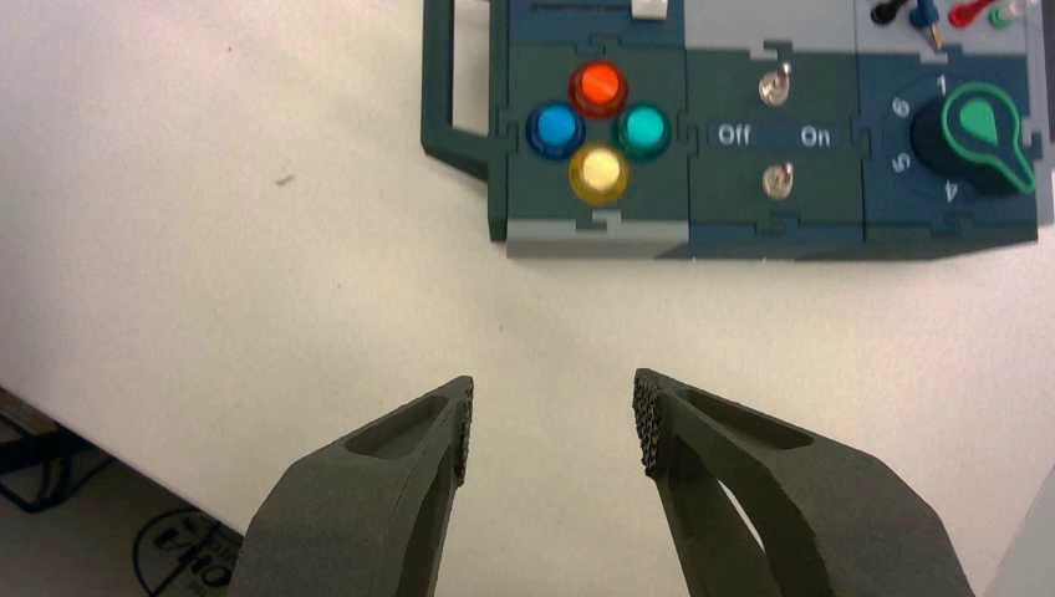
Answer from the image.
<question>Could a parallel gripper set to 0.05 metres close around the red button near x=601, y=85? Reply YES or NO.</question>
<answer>YES.</answer>
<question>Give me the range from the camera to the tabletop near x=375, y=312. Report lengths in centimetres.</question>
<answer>About 36.4 centimetres.</answer>
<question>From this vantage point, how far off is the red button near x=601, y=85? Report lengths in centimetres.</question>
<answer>About 28.2 centimetres.</answer>
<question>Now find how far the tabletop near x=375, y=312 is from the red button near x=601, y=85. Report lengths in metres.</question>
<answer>About 0.206 metres.</answer>
